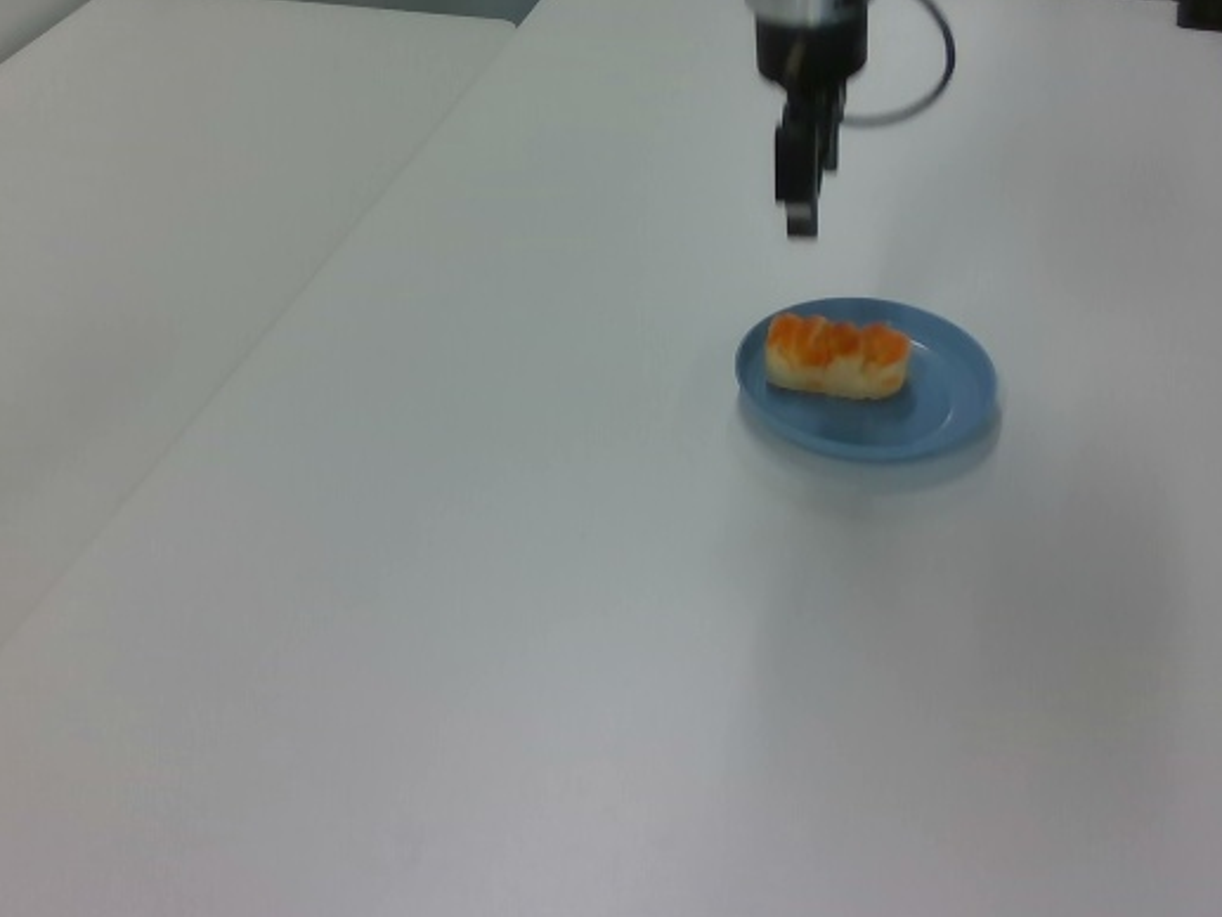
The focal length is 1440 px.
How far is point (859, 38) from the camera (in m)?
0.966
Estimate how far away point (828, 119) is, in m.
1.002
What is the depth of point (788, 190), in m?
0.996
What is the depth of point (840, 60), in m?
0.965
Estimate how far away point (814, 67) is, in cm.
96.5
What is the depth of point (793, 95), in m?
0.983
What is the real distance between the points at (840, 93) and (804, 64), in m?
0.066
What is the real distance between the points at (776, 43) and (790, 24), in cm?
1.7
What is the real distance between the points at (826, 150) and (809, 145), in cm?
4.0
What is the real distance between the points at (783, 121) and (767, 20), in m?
0.076
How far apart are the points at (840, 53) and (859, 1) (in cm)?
4.5
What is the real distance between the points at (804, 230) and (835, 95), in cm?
9.7
